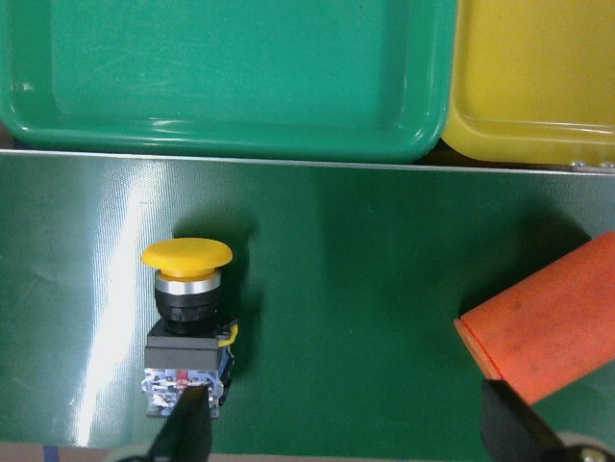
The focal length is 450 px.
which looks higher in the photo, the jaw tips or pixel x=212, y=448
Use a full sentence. The jaw tips are higher in the photo.
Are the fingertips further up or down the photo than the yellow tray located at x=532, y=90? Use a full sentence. In the photo, the fingertips appear further down.
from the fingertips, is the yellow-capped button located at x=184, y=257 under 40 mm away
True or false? False.
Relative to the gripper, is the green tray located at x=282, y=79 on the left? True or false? True.
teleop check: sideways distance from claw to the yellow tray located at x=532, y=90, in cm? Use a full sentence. To line the gripper up with the yellow tray located at x=532, y=90, it needs to move 12.0 cm right.
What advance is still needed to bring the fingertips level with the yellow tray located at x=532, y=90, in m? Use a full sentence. Along the tool axis, the yellow tray located at x=532, y=90 sits beyond the tool tip by 0.118 m.
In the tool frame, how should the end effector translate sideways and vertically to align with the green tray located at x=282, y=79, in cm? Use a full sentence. To center the green tray located at x=282, y=79 on the tool axis, the gripper moves 2.8 cm left and 13.4 cm up.
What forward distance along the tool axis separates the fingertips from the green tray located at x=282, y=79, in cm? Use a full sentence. To be level with the green tray located at x=282, y=79, the gripper must still advance 11.6 cm.
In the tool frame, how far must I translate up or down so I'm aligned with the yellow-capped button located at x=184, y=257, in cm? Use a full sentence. The gripper's vertical error to the yellow-capped button located at x=184, y=257, expressed in its own frame, is 4.3 cm up.
